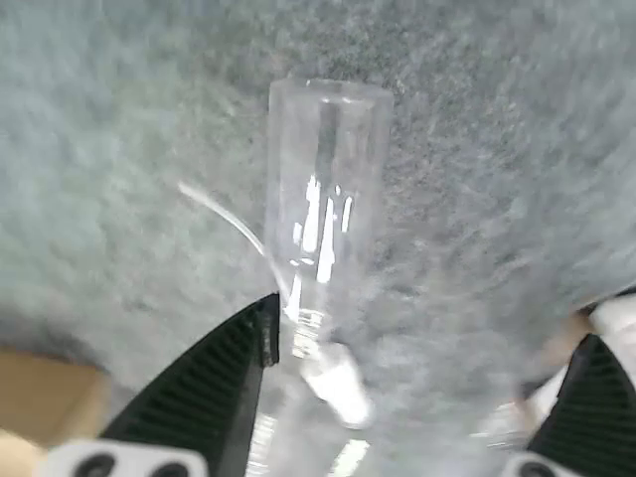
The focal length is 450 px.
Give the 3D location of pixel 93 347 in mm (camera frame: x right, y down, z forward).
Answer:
(-120, 55, 231)

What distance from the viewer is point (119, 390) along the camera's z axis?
24.2 cm

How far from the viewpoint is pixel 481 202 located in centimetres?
19.0

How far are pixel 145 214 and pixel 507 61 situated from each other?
16.0 cm

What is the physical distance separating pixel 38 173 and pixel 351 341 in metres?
0.16

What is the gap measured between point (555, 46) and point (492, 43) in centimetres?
2.3

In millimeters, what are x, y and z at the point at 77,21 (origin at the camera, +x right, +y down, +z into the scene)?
(-92, -80, 165)

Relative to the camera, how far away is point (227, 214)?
19.7 cm

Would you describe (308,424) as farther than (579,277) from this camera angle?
Yes

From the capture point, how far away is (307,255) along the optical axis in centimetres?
20.4

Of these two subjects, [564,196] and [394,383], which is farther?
[394,383]

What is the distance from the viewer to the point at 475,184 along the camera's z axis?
187 mm

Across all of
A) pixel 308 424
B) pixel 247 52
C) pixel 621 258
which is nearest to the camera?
pixel 247 52

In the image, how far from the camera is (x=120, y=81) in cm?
17.4

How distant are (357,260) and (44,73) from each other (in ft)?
0.48

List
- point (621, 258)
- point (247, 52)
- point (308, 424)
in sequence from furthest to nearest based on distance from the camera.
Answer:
point (308, 424), point (621, 258), point (247, 52)

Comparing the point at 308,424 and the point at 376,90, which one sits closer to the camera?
the point at 376,90

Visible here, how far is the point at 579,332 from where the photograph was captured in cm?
21.6

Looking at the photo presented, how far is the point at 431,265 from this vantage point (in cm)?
20.4

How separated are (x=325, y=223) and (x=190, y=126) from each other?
6.8 centimetres

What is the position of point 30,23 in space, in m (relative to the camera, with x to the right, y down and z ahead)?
(-0.110, -0.081, 0.166)

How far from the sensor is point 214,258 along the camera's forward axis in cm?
20.6

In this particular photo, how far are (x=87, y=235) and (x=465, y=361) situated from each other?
19.0cm
